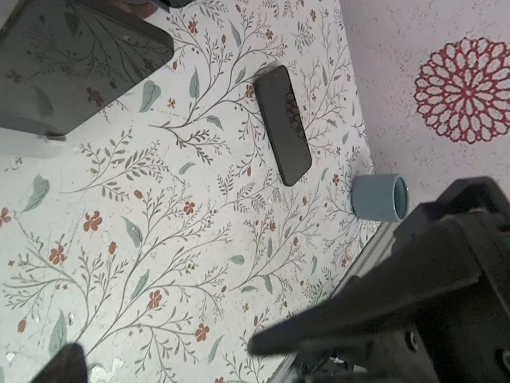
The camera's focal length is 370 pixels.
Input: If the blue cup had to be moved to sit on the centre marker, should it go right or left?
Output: Left.
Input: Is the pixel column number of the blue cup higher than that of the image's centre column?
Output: Yes.
